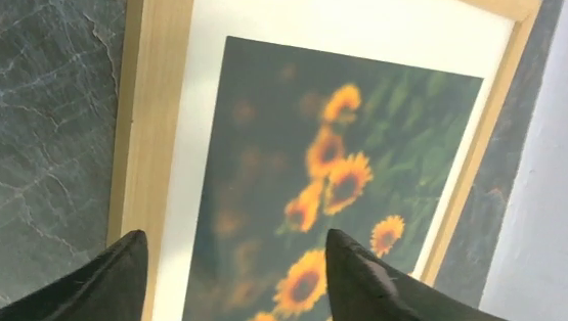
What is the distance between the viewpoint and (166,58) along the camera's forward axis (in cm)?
18.4

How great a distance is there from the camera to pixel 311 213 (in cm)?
28.8

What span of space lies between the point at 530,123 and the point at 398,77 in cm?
28.6

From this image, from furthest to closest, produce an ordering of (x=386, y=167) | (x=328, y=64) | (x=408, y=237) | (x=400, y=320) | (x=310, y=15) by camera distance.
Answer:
(x=408, y=237) > (x=386, y=167) > (x=328, y=64) > (x=310, y=15) > (x=400, y=320)

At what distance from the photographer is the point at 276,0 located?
0.216 metres

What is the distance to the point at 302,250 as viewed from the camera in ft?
0.965

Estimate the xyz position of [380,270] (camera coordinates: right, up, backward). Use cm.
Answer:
(2.3, -2.6, -10.6)

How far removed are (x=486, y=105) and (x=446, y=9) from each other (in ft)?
0.404

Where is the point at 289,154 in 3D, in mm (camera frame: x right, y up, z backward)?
(2, 3, -258)

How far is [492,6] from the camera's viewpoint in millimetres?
348

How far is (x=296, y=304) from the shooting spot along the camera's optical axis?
31.1cm

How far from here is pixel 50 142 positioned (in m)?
0.169

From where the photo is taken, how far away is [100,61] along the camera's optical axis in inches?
6.80

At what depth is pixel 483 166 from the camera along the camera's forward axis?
18.48 inches

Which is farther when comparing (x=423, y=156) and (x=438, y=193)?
(x=438, y=193)

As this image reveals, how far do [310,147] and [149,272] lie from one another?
0.117m

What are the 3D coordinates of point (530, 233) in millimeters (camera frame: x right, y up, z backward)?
(307, -93, -578)

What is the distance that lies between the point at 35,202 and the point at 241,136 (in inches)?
4.06

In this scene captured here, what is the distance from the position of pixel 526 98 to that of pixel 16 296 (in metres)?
0.489

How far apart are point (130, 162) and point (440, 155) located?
0.274 m

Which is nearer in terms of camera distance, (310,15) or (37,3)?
(37,3)

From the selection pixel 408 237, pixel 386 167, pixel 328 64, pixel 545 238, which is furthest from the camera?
pixel 545 238

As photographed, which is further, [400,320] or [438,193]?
[438,193]
